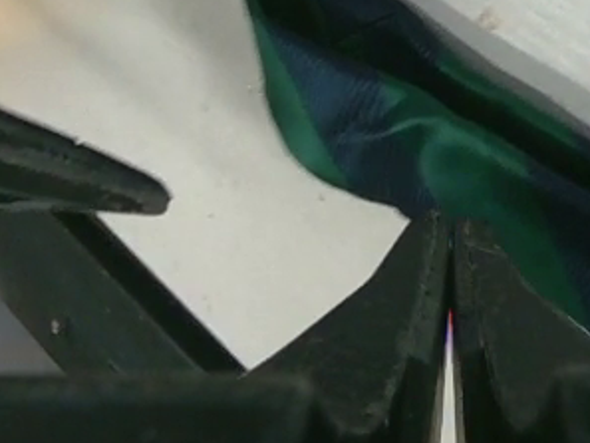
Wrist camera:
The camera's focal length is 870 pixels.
**What's the camera-distance offset of the spot at x=118, y=275 beyond the spot at x=513, y=372?**
0.32 m

**the depth at the spot at x=134, y=84?**
0.30 m

**Depth comparison between the spot at x=573, y=36 and the spot at x=171, y=249: which is farther?**
The spot at x=171, y=249

**Tell me how far it is between the spot at x=171, y=249 and the spot at x=134, y=84.**
0.07 m

**How far back is the spot at x=68, y=60 relative to the spot at x=372, y=122, as seen by the camera?**
0.16 m

**Please estimate how far the spot at x=68, y=60 lies from the spot at x=118, y=275.**
0.11 m

**Now find how far the spot at x=372, y=122 is from the spot at x=573, y=36.**
0.04 m

